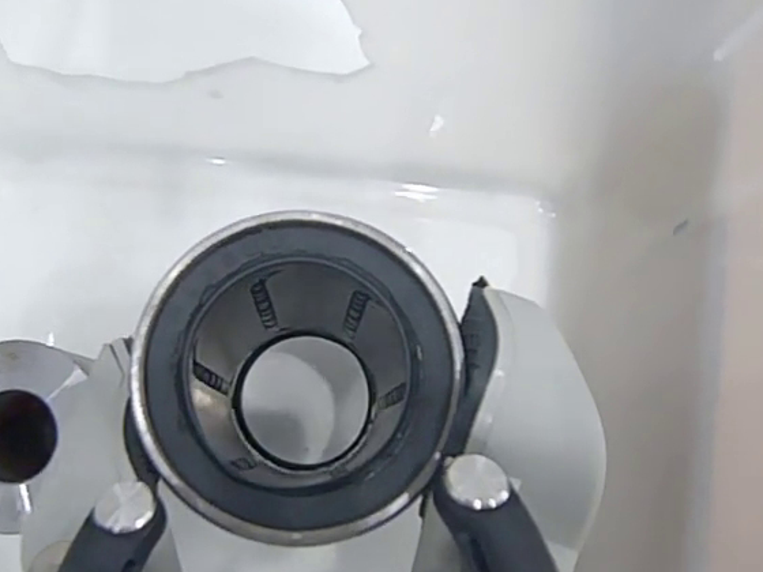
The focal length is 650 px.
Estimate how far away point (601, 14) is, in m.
0.111
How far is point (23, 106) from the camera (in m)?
0.169
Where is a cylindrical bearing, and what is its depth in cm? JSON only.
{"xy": [294, 384], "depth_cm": 17.0}
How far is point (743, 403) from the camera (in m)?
0.100
